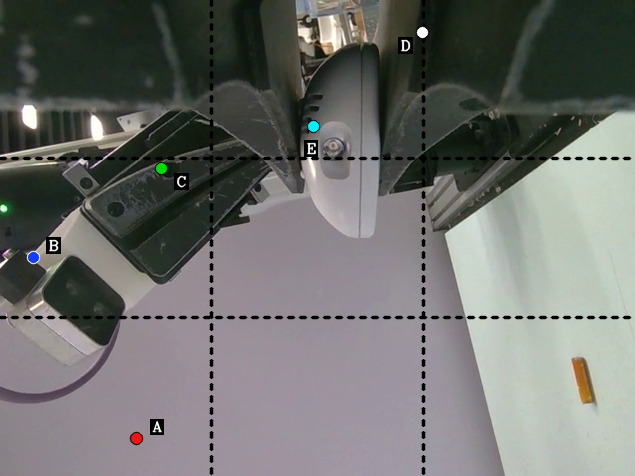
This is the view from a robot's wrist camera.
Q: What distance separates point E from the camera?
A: 9.9 cm.
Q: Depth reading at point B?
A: 22.1 cm.
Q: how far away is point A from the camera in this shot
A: 77.3 cm.
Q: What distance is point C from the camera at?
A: 21.7 cm.
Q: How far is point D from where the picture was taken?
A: 6.3 cm.
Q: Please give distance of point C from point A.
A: 72.6 cm.
